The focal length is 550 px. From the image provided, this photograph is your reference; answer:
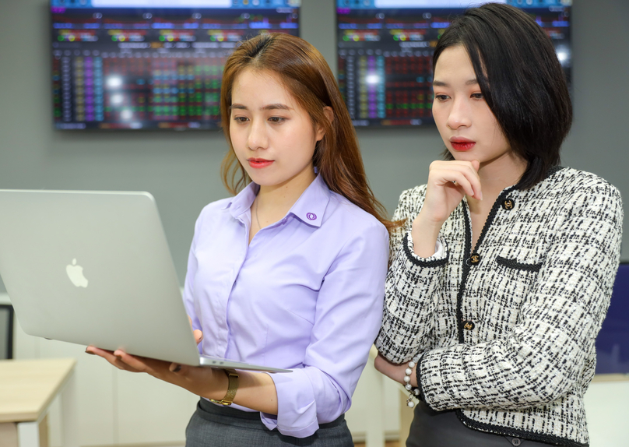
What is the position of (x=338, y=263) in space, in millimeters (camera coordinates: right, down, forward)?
(47, 79, 1096)

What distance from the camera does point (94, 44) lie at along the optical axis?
2656mm

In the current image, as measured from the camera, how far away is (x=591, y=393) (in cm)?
178

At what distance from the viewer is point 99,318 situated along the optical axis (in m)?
0.95

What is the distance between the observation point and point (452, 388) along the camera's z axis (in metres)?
1.02

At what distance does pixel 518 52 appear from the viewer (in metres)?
1.02

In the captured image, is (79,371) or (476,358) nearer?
(476,358)

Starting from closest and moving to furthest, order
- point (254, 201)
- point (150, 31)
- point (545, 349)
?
point (545, 349) → point (254, 201) → point (150, 31)

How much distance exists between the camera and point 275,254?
1150 mm

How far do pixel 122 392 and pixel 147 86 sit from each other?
150 cm

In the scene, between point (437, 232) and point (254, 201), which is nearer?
point (437, 232)

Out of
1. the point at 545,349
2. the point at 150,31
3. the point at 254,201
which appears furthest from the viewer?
the point at 150,31

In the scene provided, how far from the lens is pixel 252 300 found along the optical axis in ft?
3.61

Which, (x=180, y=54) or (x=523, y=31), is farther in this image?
(x=180, y=54)

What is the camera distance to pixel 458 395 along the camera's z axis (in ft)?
3.33

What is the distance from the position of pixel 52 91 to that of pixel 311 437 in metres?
2.26

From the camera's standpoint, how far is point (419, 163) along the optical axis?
293 centimetres

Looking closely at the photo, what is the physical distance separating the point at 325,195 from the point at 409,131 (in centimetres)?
180

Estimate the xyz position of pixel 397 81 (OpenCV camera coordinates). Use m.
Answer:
(0.42, -0.72, 2.80)

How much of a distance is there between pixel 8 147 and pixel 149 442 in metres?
1.62

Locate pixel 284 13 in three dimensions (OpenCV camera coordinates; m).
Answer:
(-0.15, -1.02, 2.71)

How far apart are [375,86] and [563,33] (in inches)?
38.7

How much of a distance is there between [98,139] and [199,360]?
7.28 feet
